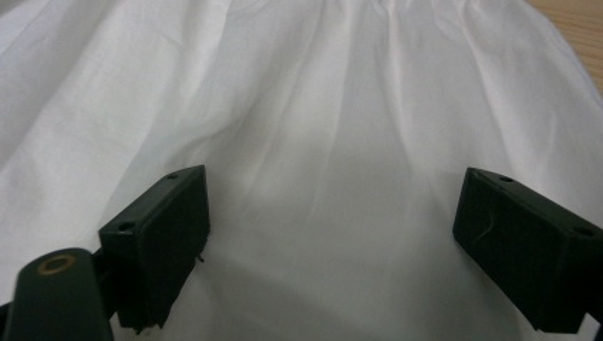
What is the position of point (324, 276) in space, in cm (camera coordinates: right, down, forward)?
(0.7, 3.1, 9.0)

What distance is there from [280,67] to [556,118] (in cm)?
12.3

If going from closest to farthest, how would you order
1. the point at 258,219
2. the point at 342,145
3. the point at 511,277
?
the point at 511,277
the point at 258,219
the point at 342,145

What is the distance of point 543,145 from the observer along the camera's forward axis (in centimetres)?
12.7

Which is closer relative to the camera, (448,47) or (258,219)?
(258,219)

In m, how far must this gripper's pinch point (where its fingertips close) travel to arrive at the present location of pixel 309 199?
0.009

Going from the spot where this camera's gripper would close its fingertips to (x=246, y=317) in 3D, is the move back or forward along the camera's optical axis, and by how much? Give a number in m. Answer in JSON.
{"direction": "back", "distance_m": 0.027}

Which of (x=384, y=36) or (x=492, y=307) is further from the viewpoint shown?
(x=384, y=36)

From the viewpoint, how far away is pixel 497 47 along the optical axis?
0.494 ft

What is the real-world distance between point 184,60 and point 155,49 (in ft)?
0.055

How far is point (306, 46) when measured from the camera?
0.503 ft

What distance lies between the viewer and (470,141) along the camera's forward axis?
0.426ft

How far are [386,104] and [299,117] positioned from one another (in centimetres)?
4.0

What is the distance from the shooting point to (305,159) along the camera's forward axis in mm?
128

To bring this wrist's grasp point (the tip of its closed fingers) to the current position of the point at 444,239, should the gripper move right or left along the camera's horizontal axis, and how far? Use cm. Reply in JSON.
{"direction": "right", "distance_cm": 3.5}

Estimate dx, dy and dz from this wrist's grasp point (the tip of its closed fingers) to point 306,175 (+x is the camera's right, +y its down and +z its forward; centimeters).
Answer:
(-0.7, -0.4, 1.2)

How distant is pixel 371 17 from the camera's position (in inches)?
6.28

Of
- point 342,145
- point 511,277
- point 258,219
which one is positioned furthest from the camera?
point 342,145

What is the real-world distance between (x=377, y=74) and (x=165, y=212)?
115 mm

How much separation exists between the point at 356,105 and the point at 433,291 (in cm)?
8.1

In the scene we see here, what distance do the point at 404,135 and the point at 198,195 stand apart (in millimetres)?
88

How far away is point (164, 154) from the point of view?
0.113 metres

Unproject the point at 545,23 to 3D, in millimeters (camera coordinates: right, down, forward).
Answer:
(121, -73, 152)

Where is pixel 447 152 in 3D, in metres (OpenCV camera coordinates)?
(0.061, -0.007, 0.129)

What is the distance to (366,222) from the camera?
98mm

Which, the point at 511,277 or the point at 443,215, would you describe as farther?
the point at 443,215

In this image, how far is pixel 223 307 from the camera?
8.7 centimetres
